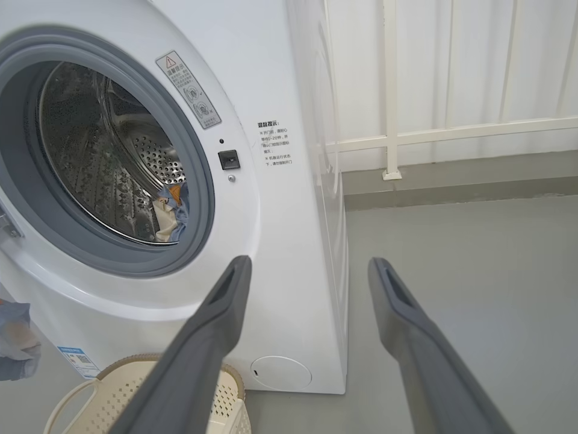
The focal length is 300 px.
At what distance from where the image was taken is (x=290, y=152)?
0.311 metres

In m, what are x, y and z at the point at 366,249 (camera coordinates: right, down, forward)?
(0.242, 0.102, 0.903)

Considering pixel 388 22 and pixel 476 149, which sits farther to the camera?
pixel 476 149

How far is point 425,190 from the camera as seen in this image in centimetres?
101.4

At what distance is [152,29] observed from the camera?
11.36 inches

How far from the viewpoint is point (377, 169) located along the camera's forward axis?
118.9 cm

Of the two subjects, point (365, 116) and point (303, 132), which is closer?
point (303, 132)

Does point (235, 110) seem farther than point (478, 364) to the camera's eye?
No

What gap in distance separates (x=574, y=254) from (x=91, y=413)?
1.116 metres

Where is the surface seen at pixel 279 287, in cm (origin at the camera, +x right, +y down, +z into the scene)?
(-1.2, 9.8, 41.0)

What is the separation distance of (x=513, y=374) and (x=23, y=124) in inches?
35.54

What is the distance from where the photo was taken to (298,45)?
0.921 feet

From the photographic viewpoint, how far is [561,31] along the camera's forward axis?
809mm

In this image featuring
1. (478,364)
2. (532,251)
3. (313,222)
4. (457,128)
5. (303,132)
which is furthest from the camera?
(457,128)

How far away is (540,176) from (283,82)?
1.060 metres

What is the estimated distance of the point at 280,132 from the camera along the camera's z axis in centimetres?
30.2

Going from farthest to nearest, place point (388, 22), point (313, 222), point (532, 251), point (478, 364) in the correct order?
point (388, 22) > point (532, 251) > point (478, 364) > point (313, 222)

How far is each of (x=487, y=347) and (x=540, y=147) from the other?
35.12 inches

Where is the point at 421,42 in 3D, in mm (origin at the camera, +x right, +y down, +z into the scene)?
(424, -556, 905)

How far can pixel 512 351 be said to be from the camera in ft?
1.751

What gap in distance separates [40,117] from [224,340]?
0.559 metres

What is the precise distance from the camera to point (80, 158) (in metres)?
0.583

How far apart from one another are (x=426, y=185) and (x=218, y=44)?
936 mm
